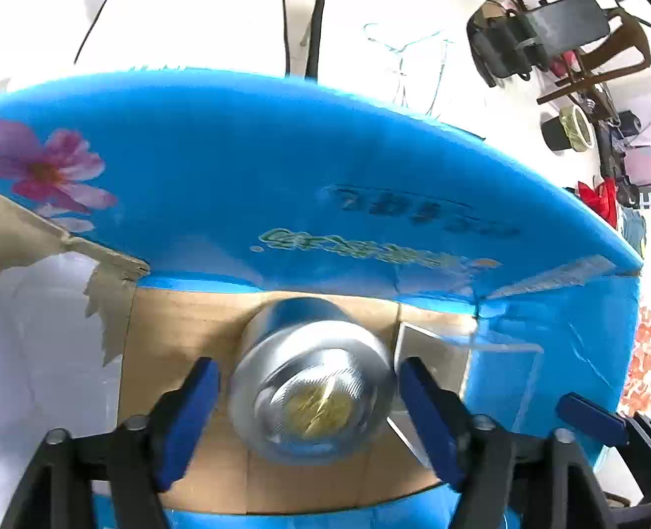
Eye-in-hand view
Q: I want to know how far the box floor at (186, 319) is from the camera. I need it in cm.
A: Approx. 15.7 cm.
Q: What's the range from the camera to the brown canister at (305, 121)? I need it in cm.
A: Not in view.
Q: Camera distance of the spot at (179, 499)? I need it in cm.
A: Approx. 15.0 cm.
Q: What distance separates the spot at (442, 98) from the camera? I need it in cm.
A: Approx. 56.0 cm.
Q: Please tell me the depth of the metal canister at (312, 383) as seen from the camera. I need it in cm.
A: Approx. 12.3 cm.
